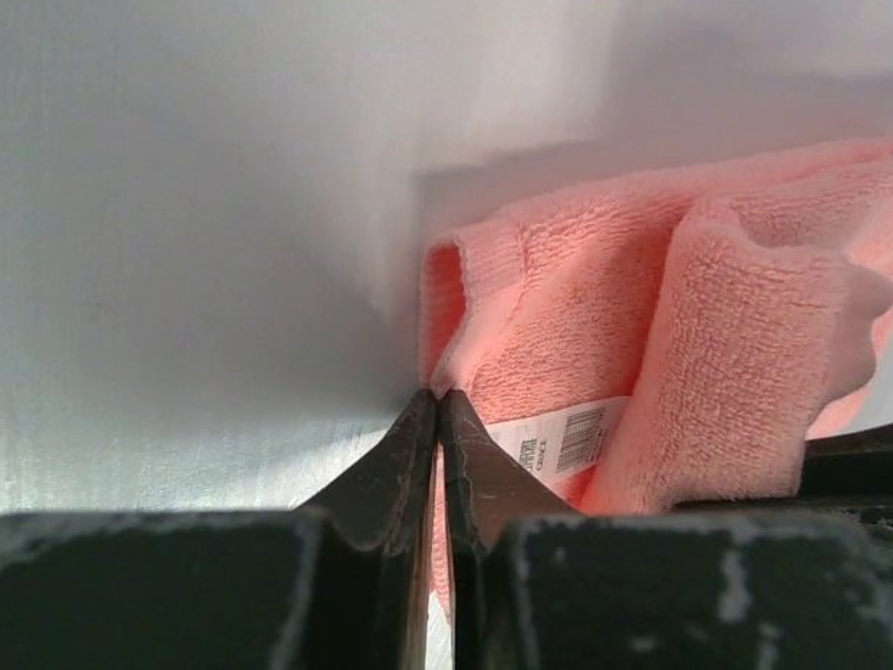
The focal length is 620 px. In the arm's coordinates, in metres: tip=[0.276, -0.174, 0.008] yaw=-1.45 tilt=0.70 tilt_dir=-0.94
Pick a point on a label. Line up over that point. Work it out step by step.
Label: at (556, 442)
Where the gripper would land: (431, 398)
Gap right in the picture ≈ 0.034 m
Gap up in the picture ≈ -0.025 m
Picture right, in the arm's axes = (cos(yaw), sin(yaw)) = (cos(-1.45), sin(-1.45)) = (0.121, -0.993)
Picture up, in the arm's axes = (-sin(yaw), cos(yaw)) = (0.993, 0.121)
Move = gap right × picture right + gap up × picture up = 0.034 × (0.121, -0.993) + (-0.025) × (0.993, 0.121) = (-0.021, -0.037) m
New position = tip + move = (0.276, -0.174) + (-0.021, -0.037) = (0.255, -0.211) m
Length of the move = √((-0.021)² + (-0.037)²) = 0.043 m
Lined up already (within 0.02 m)? 0.043 ≥ 0.02, so no
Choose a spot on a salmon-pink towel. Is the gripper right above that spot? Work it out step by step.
Salmon-pink towel: at (692, 297)
Where the gripper would land: (431, 398)
Gap right in the picture ≈ 0.059 m
Gap up in the picture ≈ 0.020 m
Picture right, in the arm's axes = (cos(yaw), sin(yaw)) = (cos(-1.45), sin(-1.45)) = (0.121, -0.993)
Picture up, in the arm's axes = (-sin(yaw), cos(yaw)) = (0.993, 0.121)
Move = gap right × picture right + gap up × picture up = 0.059 × (0.121, -0.993) + 0.020 × (0.993, 0.121) = (0.027, -0.056) m
New position = tip + move = (0.276, -0.174) + (0.027, -0.056) = (0.303, -0.230) m
Length of the move = √(0.027² + (-0.056)²) = 0.062 m
Lined up (within 0.02 m)? 0.062 ≥ 0.02, so no
